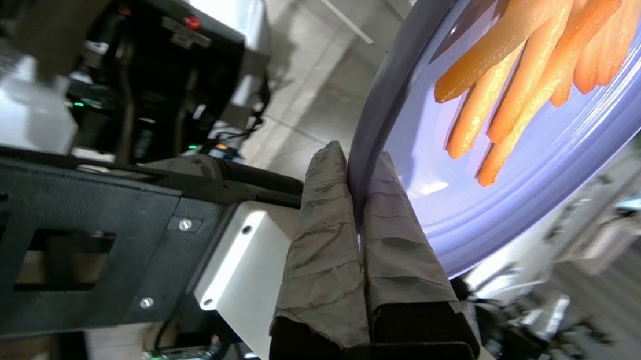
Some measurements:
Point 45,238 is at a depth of 25.9 centimetres.
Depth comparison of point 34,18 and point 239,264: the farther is point 34,18.
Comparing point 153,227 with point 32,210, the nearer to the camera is point 32,210.
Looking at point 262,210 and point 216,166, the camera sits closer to point 262,210.
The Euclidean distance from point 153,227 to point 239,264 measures 9.9 centimetres.
